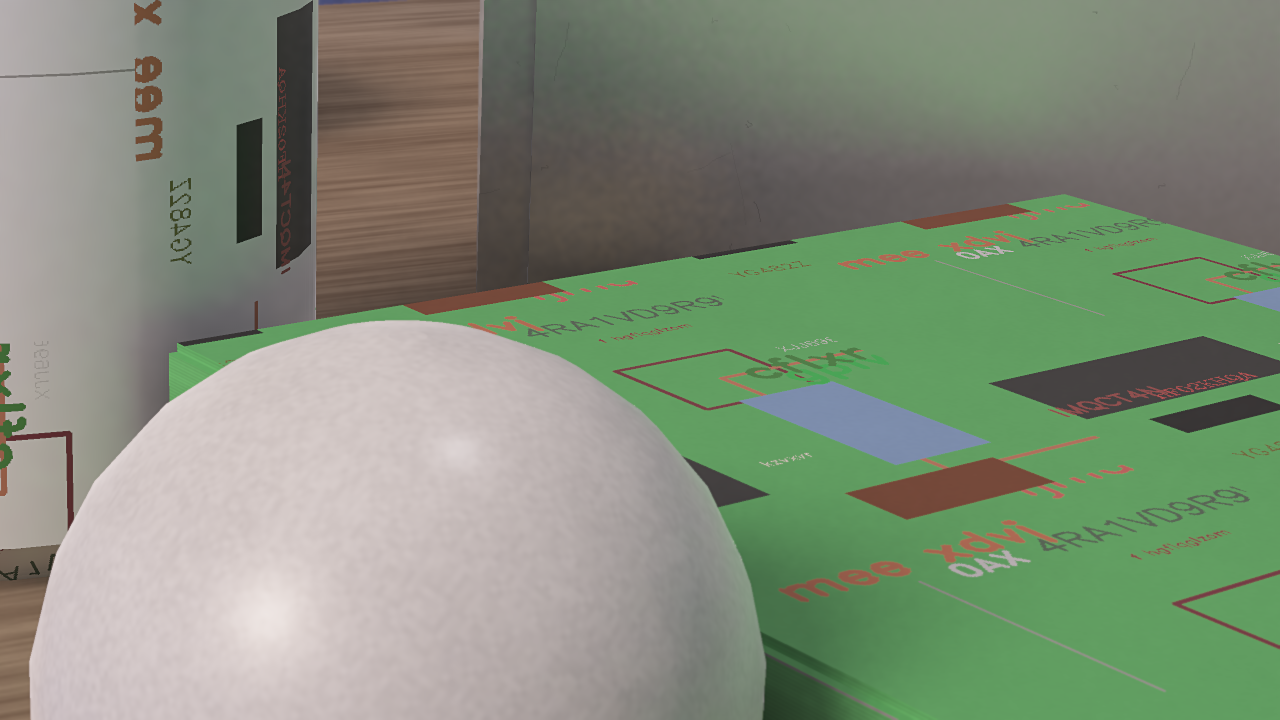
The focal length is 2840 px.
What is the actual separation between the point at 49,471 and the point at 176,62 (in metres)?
0.046

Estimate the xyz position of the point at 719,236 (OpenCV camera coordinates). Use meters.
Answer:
(0.011, -0.018, 0.403)

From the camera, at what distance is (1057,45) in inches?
15.67

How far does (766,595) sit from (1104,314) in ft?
0.335

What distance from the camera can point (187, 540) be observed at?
0.657 feet

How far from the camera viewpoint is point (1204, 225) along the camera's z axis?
40.7 centimetres

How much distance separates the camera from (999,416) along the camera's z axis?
29.2 cm

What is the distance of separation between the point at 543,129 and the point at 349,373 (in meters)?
0.193

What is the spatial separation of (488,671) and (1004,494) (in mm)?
86

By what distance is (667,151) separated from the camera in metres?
0.399

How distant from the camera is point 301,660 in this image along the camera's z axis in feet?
0.638

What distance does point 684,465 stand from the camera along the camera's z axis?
0.718 feet

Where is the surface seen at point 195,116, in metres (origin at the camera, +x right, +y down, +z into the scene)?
(-0.048, -0.026, 0.306)

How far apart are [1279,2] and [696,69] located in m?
0.082

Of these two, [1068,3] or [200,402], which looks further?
[1068,3]

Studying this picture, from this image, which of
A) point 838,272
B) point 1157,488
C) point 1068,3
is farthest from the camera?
point 1068,3

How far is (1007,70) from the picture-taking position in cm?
39.9

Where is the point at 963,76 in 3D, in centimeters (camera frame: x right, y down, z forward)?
(4.5, -4.0, 39.9)

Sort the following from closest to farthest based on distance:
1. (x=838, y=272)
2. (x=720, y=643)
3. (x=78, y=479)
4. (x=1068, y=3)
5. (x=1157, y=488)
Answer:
(x=720, y=643) < (x=1157, y=488) < (x=78, y=479) < (x=838, y=272) < (x=1068, y=3)

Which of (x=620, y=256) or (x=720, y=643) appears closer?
(x=720, y=643)

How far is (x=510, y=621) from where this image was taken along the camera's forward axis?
0.196 metres
